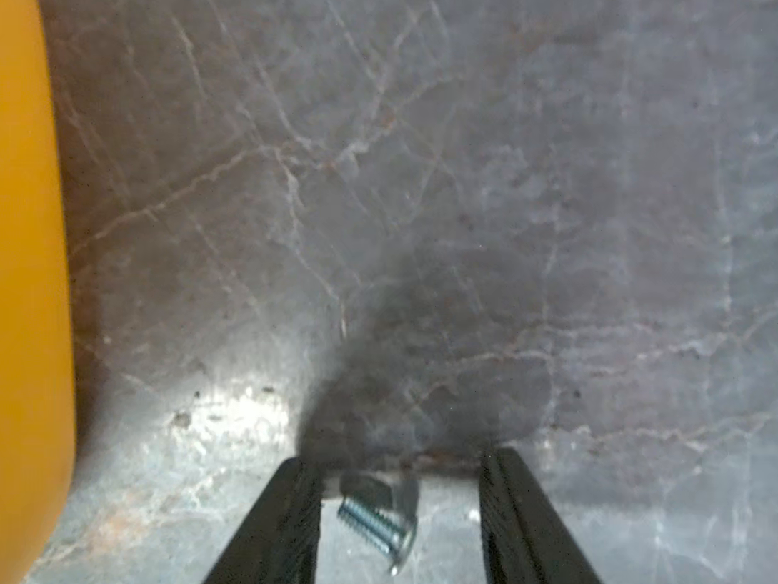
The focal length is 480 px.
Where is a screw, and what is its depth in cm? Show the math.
Location: (374, 524)
Opposite edges: (354, 496), (408, 553)
Apparent size = sqrt((408 - 354)^2 + (553 - 496)^2) = 79 px
Actual size: about 1.7 cm
Depth = focal length * actual size / apparent size = 480 * 1.7 / 79 = 10.3 cm
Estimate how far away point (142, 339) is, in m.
0.095
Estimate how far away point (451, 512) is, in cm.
10.0
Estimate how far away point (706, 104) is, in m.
0.080
